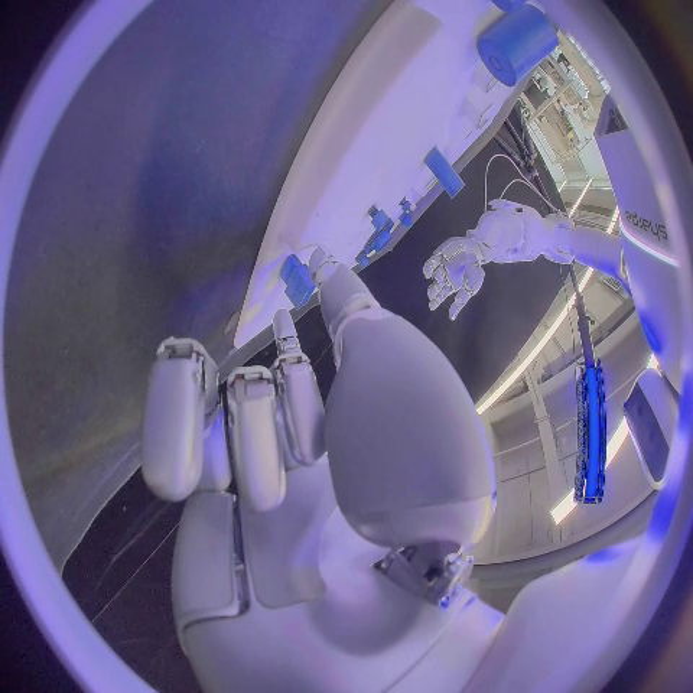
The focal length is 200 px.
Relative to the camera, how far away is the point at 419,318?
104.0cm

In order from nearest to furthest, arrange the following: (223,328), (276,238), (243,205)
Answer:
(243,205), (276,238), (223,328)

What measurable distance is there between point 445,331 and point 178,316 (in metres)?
1.215

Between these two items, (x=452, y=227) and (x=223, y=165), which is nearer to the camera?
(x=223, y=165)

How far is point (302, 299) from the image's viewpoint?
0.402 feet

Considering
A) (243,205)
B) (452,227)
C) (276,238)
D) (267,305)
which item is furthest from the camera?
(452,227)

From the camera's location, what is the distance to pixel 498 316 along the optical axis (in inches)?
38.00

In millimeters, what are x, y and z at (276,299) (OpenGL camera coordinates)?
(-57, 34, -168)

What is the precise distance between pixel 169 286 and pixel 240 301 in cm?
6.2

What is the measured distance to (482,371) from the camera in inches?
43.09

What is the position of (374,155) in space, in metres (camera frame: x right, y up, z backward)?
(0.017, 0.072, -0.074)

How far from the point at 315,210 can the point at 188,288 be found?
0.063m

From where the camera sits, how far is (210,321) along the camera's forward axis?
0.345 ft

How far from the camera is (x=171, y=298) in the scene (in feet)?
0.209

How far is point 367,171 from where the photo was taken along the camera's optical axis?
8.3cm

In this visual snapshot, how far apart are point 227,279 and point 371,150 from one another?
3.45 inches

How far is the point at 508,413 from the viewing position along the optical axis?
2.140 meters

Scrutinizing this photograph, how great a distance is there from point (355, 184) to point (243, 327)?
0.394 ft

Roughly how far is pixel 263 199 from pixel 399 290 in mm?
989

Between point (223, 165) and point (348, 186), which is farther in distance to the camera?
point (348, 186)

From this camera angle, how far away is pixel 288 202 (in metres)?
0.076

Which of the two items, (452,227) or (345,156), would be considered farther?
(452,227)

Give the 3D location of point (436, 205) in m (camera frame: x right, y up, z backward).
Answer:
(0.420, 0.487, -0.699)
